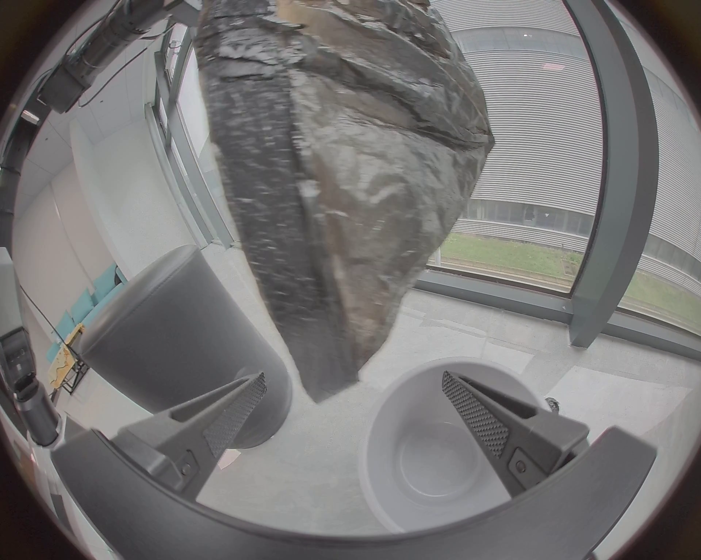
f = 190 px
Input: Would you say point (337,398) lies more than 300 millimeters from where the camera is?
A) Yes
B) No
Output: A)
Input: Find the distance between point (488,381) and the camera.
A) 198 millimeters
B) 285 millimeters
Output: A)
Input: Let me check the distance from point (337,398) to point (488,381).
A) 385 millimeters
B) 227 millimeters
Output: A)
